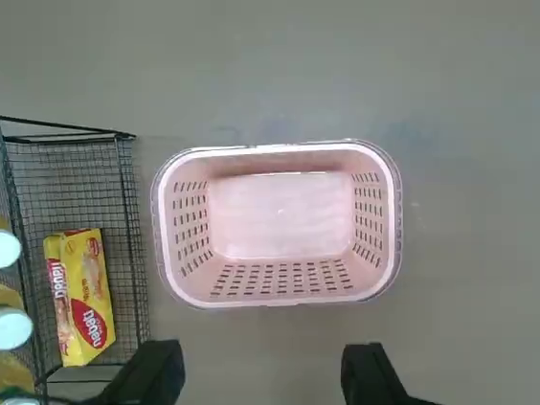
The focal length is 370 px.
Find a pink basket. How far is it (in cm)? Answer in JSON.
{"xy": [277, 281], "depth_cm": 53.6}
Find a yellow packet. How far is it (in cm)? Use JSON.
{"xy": [81, 306], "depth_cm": 56.3}
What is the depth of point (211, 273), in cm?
55.2
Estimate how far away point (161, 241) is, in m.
0.449
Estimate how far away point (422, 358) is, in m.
0.652
